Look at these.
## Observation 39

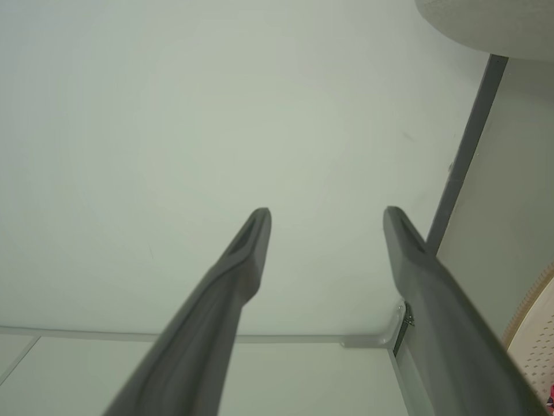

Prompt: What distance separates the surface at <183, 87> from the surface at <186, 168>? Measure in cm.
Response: About 18.2 cm

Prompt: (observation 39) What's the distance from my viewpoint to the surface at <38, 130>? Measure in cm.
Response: About 70.3 cm

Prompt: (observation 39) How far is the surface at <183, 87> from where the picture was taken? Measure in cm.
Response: About 66.7 cm

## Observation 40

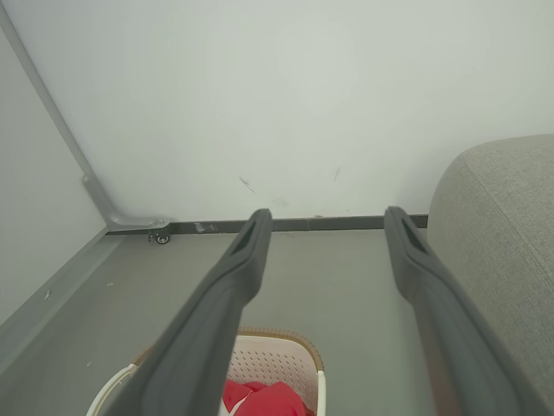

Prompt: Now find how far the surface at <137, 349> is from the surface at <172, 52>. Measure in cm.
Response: About 68.8 cm

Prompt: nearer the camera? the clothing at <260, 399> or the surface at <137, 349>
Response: The clothing at <260, 399>

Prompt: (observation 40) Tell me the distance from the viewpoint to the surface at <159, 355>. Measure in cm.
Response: About 6.3 cm

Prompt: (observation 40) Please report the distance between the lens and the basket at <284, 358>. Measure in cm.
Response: About 47.3 cm

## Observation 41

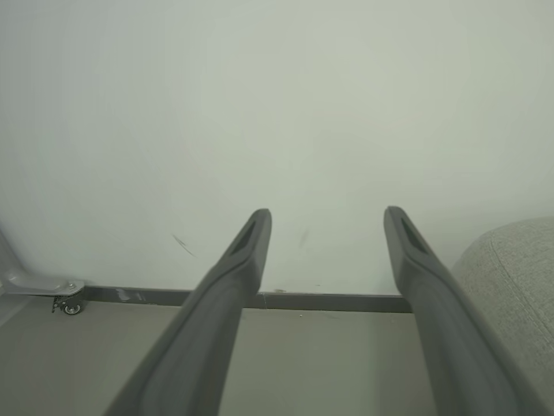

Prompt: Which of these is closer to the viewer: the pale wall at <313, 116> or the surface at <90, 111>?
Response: The pale wall at <313, 116>

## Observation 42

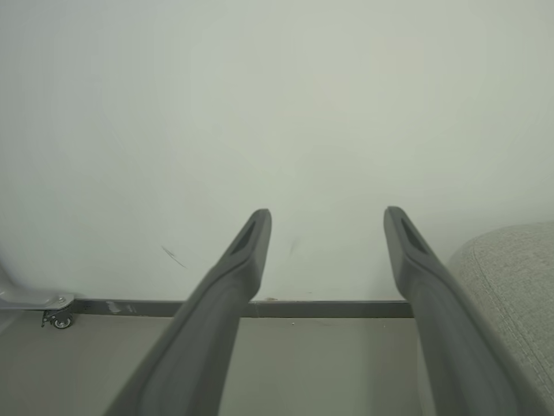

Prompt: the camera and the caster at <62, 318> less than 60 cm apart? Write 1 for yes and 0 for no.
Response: 0

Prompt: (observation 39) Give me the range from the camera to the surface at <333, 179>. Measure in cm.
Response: About 75.6 cm

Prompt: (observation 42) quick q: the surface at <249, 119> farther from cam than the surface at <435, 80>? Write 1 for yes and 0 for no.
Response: 1

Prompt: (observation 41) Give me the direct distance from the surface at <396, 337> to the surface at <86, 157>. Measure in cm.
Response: About 73.5 cm

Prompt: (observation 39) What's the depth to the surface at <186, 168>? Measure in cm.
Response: About 74.2 cm

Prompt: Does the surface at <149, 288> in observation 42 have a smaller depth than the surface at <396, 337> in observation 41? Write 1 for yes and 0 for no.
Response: 0

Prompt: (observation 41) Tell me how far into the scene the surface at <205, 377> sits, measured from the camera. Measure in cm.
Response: About 6.3 cm

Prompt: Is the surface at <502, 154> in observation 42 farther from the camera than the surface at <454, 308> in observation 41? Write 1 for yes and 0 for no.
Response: 1

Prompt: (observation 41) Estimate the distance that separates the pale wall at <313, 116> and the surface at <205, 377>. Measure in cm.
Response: About 46.1 cm

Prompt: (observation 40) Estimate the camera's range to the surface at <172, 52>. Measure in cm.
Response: About 71.7 cm

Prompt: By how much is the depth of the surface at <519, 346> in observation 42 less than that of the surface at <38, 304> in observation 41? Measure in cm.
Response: 64.1 cm

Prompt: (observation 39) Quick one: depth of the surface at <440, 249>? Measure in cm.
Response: About 78.8 cm

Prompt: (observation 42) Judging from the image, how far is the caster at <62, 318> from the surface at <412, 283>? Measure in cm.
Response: About 92.4 cm

